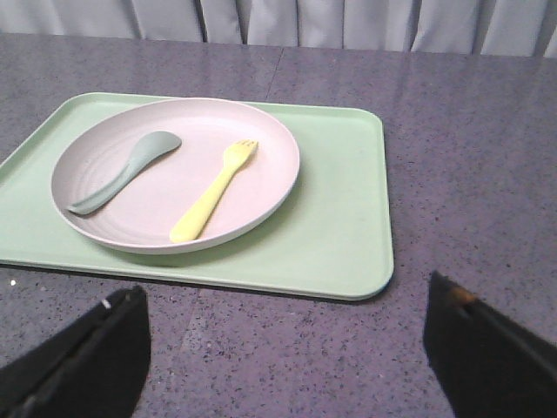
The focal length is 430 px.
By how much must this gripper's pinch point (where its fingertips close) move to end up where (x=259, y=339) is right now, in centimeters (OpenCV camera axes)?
(-1.4, 6.4, 17.9)

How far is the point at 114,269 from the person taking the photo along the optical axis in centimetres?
33.1

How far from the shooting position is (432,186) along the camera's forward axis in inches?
16.36

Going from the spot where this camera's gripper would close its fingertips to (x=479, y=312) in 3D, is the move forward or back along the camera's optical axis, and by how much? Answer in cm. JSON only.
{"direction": "back", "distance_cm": 2.4}

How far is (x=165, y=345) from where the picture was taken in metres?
0.294

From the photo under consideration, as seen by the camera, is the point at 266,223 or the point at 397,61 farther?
the point at 397,61

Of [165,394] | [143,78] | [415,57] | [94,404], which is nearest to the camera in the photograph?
[94,404]

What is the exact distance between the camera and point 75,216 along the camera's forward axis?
0.366 m

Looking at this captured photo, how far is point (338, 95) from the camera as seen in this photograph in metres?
0.556

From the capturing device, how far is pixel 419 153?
457 millimetres

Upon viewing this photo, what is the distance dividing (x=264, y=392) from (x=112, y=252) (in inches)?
6.70

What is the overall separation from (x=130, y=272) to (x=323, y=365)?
0.521 feet

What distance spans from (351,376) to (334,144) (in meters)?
0.258

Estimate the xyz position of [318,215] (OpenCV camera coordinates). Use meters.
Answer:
(0.039, 0.015, 0.384)

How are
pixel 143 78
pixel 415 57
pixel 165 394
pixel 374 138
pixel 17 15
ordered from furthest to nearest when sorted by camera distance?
pixel 17 15 > pixel 415 57 > pixel 143 78 > pixel 374 138 > pixel 165 394

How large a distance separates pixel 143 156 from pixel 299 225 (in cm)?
17.4

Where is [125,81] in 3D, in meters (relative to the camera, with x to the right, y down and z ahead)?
(-0.207, -0.162, 0.594)

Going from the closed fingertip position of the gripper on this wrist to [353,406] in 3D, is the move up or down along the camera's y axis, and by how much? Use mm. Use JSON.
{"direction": "down", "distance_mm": 94}

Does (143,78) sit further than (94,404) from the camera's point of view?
Yes

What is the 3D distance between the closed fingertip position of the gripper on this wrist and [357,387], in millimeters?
183

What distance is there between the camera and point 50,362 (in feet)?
0.255

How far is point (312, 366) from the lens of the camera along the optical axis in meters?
0.281

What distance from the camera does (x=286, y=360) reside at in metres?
0.284

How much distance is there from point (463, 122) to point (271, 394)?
38.5cm

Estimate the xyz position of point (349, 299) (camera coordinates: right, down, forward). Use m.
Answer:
(0.053, 0.072, 0.311)

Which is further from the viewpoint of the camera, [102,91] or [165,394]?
[102,91]

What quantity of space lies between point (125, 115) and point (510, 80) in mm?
493
